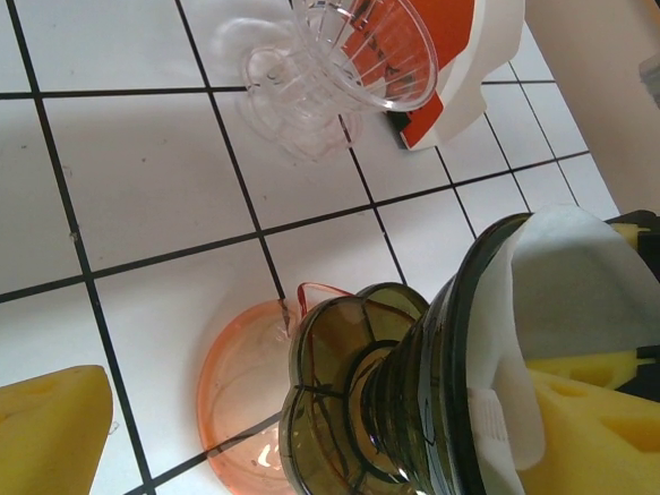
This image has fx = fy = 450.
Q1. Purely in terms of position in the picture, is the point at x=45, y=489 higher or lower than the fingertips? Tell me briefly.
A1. In the picture, the point at x=45, y=489 appears lower than the fingertips.

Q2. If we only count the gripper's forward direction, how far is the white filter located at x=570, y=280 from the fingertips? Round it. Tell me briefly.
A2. The white filter located at x=570, y=280: 5 cm.

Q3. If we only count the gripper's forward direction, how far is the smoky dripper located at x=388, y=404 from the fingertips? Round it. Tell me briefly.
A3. The smoky dripper located at x=388, y=404: 3 cm.

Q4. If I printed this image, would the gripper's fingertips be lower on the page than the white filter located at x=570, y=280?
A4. Yes.

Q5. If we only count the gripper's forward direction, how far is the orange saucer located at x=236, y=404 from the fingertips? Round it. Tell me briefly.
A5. The orange saucer located at x=236, y=404: 10 cm.

